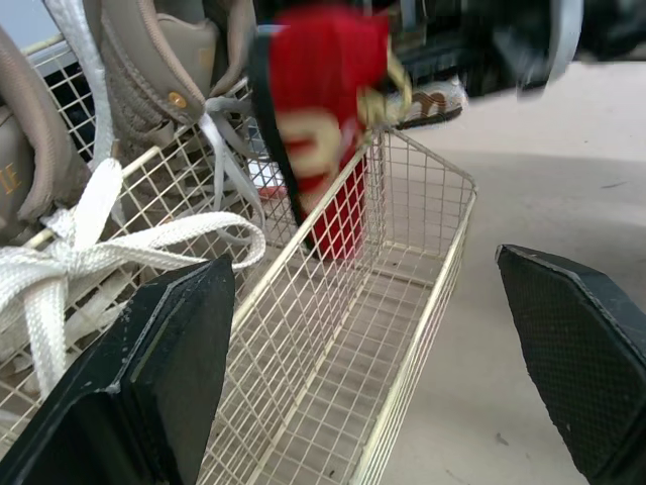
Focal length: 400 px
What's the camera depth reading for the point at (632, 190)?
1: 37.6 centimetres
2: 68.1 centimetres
1
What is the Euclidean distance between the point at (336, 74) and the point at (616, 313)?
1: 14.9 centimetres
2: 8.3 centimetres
1
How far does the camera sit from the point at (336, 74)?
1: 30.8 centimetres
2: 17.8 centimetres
2
